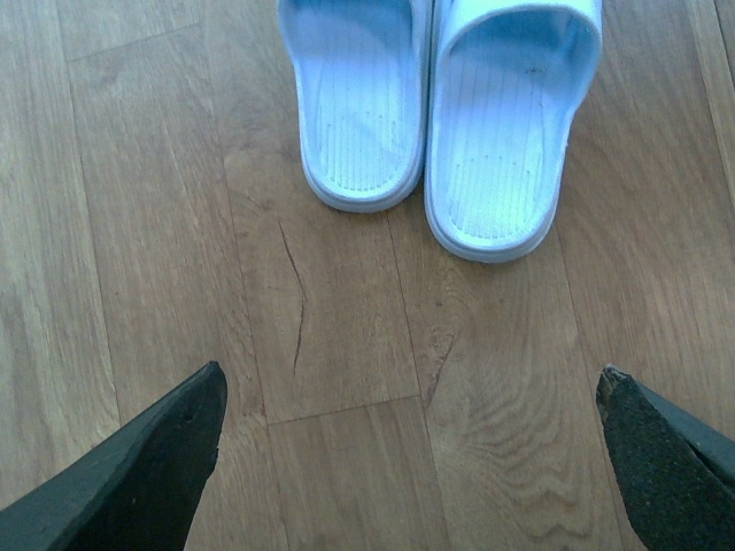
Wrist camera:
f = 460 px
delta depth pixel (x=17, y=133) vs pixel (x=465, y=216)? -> Looks like 63 mm.
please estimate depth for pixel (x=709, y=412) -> Around 280 mm.
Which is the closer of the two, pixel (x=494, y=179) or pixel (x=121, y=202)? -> That would be pixel (x=494, y=179).
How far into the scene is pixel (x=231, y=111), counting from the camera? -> Somewhere near 322 mm.
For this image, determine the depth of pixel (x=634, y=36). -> Roughly 289 mm from the viewpoint.
